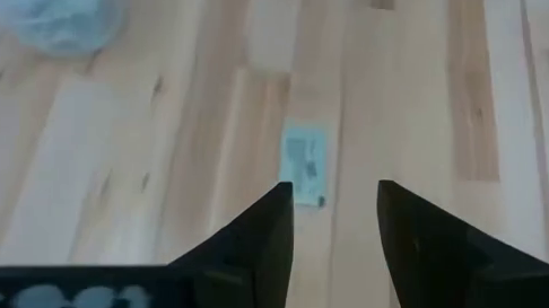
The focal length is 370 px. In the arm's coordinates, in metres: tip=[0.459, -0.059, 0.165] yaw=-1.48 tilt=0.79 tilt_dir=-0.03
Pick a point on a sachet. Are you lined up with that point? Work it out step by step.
Sachet: pixel (306, 164)
Where the gripper would land if lowered vertically: (293, 258)
Offset right in the picture ≈ 0.008 m
Offset up in the picture ≈ 0.069 m
Picture right, in the arm's axes = (cos(yaw), sin(yaw)) = (cos(-1.48), sin(-1.48)) = (0.091, -0.996)
Picture up, in the arm's axes = (-sin(yaw), cos(yaw)) = (0.996, 0.091)
Move = offset right · picture right + offset up · picture up = 0.008 · (0.091, -0.996) + 0.069 · (0.996, 0.091) = (0.069, -0.002) m
Target = tip + move = (0.459, -0.059) + (0.069, -0.002) = (0.528, -0.061) m
Distance to move = √(0.069² + (-0.002)²) = 0.069 m
Lined up (within 0.02 m)? 0.069 ≥ 0.02, so no
